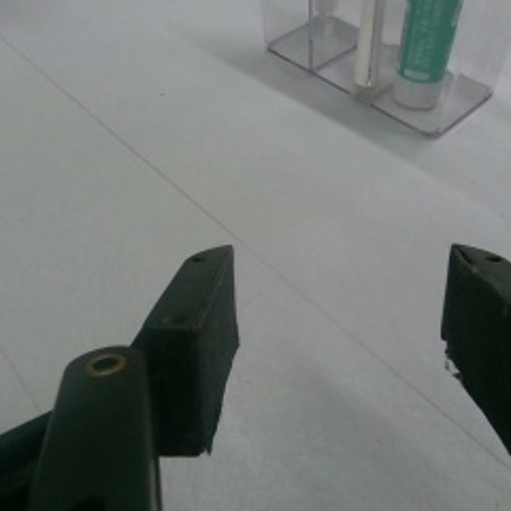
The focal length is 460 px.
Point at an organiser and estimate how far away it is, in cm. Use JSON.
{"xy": [411, 54], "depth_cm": 20.7}
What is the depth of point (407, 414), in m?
0.149
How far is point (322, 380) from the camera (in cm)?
15.6
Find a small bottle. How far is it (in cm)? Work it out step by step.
Location: (424, 92)
Edges: (400, 48), (448, 56)
Size in the image = √((448 − 400)² + (56 − 48)²) = 49 px
Physical size ≈ 2.2 cm
Depth = focal length × physical size ÷ size in the image = 460 × 2.2 ÷ 49 = 20.7 cm
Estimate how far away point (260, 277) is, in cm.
18.1
